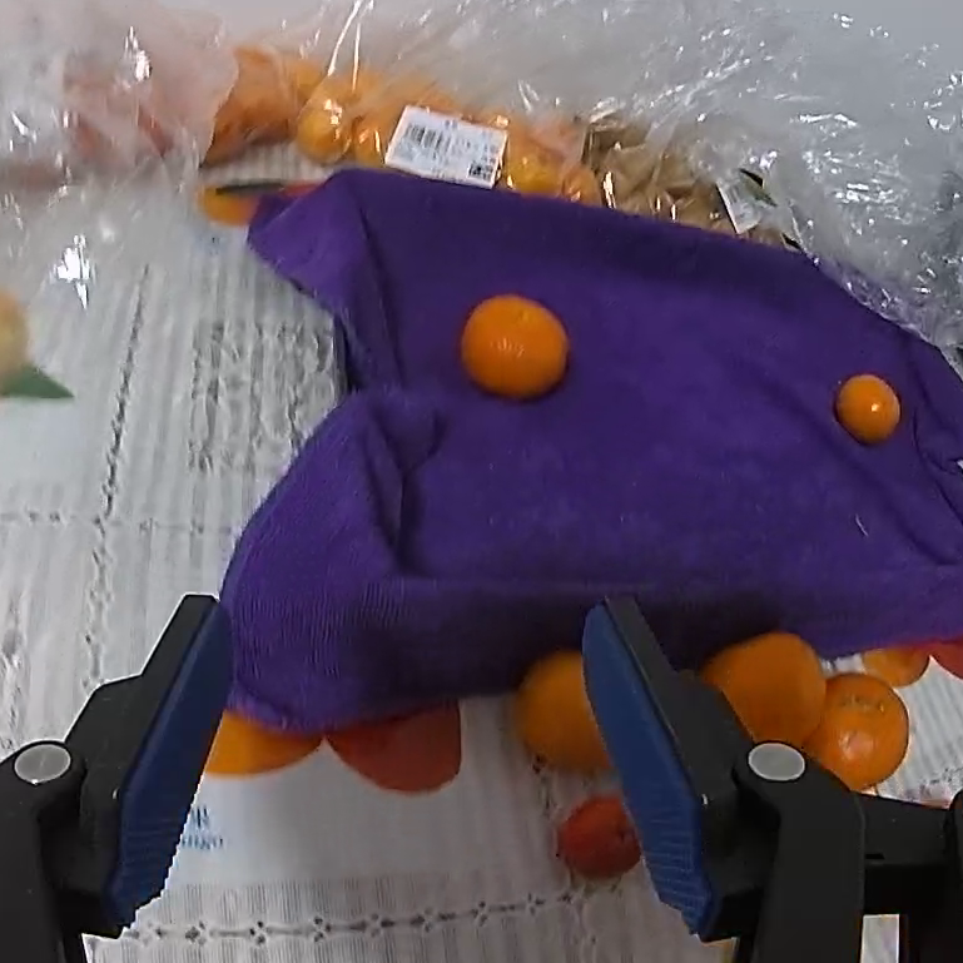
the small fruit @ <515, 341> real width: 0.040 metres
